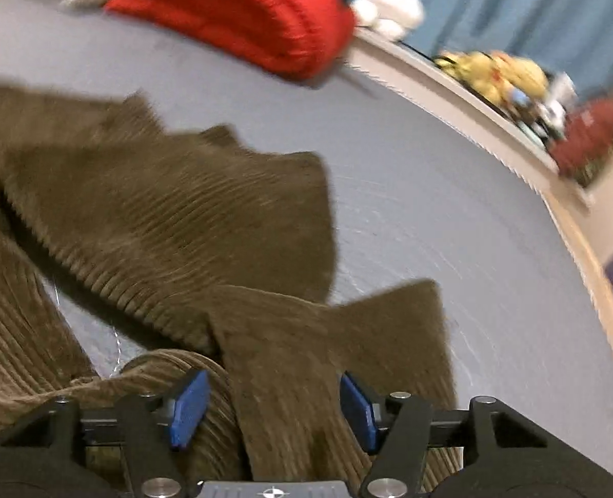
Question: Give me the depth of the point at [238, 3]. [cm] Roughly is fine. Answer in a sentence.
Answer: The camera is 74 centimeters from the point at [238, 3].

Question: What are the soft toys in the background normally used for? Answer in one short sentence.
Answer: They are normally used for play and for cuddling.

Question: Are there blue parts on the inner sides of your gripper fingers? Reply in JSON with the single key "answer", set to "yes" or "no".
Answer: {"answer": "yes"}

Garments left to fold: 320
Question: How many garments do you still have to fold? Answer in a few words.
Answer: 320 garments

Question: Tell me whether the point at [353, 243] is closer to the camera than the point at [526, 284]. (yes/no)
Answer: Yes

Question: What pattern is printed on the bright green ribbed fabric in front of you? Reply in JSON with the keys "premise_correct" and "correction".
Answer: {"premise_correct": false, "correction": "The ribbed fabric is brown, not bright green."}

